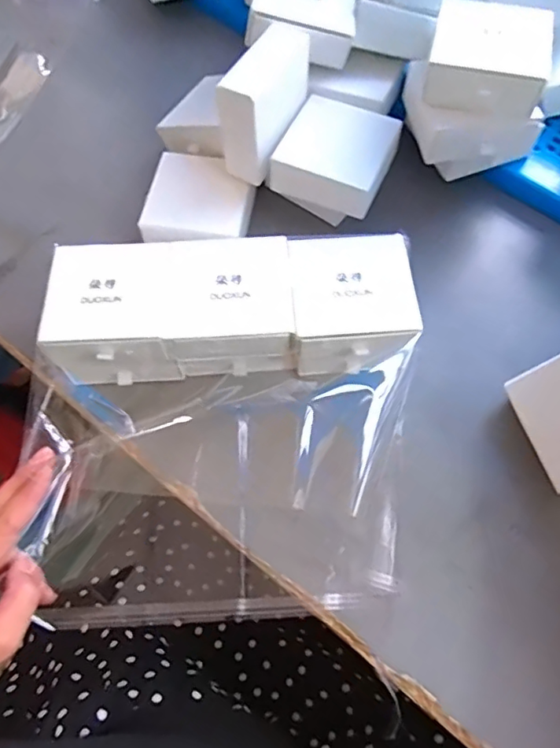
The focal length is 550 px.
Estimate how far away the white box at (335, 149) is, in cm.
49.9
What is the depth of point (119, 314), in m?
0.406
